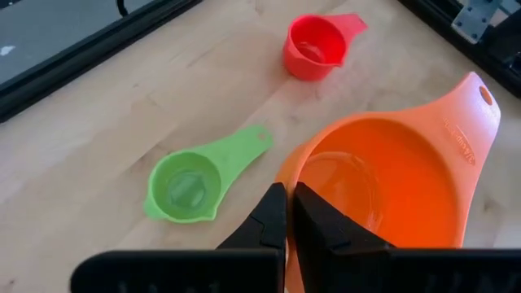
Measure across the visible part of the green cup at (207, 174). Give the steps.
Actual size ≈ 5.7 cm
Edge pixels: (198, 146), (218, 205)
Size in the image = √((218 − 198)² + (205 − 146)²) = 62 px
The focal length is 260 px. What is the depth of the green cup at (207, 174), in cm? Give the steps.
Depth = focal length × actual size ÷ size in the image = 260 × 5.7 ÷ 62 = 23.9 cm
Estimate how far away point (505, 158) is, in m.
0.373
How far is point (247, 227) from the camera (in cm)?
6.7
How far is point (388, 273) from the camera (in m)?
0.035
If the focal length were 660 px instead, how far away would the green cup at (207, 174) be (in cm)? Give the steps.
Depth = focal length × actual size ÷ size in the image = 660 × 5.7 ÷ 62 = 60.7 cm
